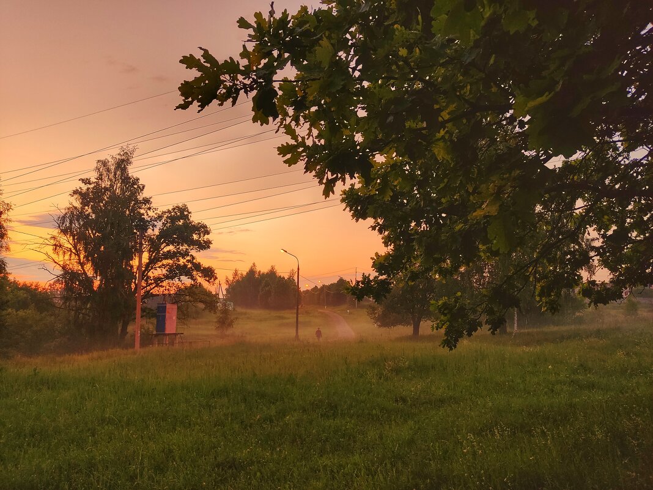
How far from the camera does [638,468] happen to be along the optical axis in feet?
16.6

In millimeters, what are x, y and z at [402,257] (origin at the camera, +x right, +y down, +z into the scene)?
(1331, 214, 6730)

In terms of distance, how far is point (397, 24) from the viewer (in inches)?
135

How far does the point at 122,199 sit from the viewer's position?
3209cm

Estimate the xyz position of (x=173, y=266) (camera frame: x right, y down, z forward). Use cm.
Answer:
(-1378, 193, 3462)

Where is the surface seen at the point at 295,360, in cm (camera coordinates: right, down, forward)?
(-134, 500, 1673)

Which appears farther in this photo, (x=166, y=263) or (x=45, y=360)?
(x=166, y=263)

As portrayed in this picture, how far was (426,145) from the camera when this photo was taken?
12.5 ft

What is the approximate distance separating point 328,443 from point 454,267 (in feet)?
14.2

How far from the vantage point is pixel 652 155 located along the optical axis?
5.52m

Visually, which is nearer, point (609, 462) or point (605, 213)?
point (609, 462)

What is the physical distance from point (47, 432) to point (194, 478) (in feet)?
16.2

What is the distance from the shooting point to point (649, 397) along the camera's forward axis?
28.2 ft

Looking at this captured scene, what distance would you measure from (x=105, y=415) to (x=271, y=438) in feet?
15.7

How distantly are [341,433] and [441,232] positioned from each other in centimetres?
508

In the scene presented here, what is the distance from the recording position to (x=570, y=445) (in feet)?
20.5

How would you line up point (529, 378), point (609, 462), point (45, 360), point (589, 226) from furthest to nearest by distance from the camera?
point (45, 360), point (529, 378), point (589, 226), point (609, 462)

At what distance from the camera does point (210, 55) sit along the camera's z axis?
2643mm

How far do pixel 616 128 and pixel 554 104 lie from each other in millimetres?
4498

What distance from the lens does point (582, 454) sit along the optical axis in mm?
5879

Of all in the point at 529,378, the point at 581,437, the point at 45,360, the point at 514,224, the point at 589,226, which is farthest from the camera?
the point at 45,360

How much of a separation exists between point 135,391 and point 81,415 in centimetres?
205

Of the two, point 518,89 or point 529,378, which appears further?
point 529,378
